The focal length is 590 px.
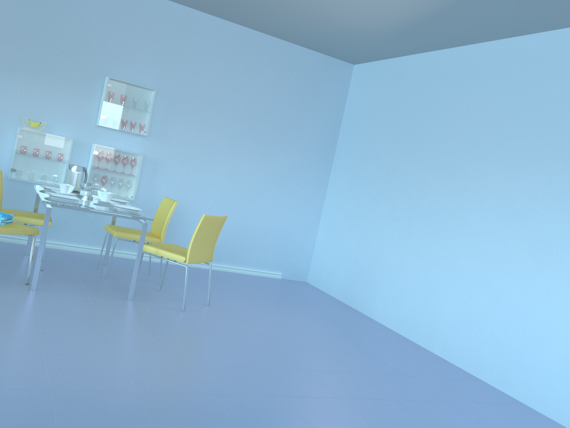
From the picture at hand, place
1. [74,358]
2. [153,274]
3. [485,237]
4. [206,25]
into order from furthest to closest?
[206,25], [153,274], [485,237], [74,358]

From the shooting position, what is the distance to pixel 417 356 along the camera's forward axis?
14.0 ft

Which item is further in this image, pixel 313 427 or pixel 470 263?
pixel 470 263

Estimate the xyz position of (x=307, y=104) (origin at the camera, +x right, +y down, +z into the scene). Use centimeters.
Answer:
(24, -119, 635)

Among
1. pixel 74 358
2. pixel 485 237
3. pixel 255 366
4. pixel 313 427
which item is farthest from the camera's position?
pixel 485 237

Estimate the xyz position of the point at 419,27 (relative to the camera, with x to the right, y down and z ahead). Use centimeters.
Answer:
(110, -151, 473)

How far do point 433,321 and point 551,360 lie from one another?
45.2 inches

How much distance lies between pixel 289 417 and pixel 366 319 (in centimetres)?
270

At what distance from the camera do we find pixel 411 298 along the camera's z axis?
4849 mm

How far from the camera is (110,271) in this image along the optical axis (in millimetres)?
4967

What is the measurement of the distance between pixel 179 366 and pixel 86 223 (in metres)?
2.96

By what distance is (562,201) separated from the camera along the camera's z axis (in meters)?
3.64

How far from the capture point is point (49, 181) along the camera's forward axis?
5.21 meters

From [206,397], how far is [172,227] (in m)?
3.41

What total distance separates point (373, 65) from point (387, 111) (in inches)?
29.3

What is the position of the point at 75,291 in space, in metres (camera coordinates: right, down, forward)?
(-1.44, 0.53, 4.05)

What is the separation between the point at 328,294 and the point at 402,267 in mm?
1252

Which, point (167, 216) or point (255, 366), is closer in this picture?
point (255, 366)

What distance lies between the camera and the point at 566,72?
3927mm

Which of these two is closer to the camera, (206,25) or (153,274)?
(153,274)

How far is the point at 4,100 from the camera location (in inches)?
202

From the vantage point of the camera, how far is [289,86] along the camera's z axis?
20.5ft

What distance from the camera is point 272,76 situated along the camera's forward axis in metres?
6.14
